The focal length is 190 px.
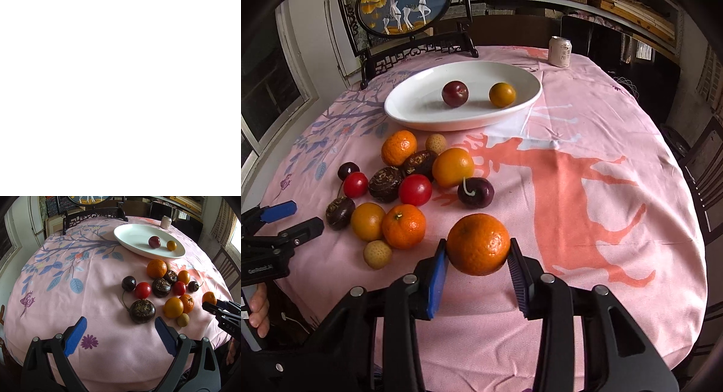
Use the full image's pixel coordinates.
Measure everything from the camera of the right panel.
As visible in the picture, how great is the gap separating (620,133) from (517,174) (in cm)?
19.2

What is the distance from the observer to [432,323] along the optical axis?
0.11 metres

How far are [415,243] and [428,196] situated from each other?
0.05 meters

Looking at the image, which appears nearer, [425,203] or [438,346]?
[438,346]

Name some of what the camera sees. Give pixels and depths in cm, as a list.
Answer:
- mandarin (478, 244): 10.0 cm
- table (617, 151): 19.2 cm
- small orange fruit (502, 95): 22.9 cm
- white plate (410, 100): 28.6 cm
- plum (454, 93): 23.9 cm

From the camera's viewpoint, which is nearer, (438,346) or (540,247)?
(438,346)

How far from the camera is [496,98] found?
0.23 metres

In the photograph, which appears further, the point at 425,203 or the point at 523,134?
the point at 523,134

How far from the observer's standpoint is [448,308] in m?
0.12

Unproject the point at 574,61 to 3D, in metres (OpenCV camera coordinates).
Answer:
(0.309, -0.437, 0.421)

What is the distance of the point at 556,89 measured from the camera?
0.29 meters

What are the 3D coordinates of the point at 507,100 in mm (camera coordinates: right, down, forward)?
(38, -134, 232)

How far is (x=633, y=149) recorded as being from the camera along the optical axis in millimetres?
191

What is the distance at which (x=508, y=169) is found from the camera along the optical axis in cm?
18.9

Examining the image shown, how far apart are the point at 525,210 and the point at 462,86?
0.20 m

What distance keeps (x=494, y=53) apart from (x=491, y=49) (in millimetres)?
53

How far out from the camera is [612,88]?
11.65 inches

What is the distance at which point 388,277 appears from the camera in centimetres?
13.2
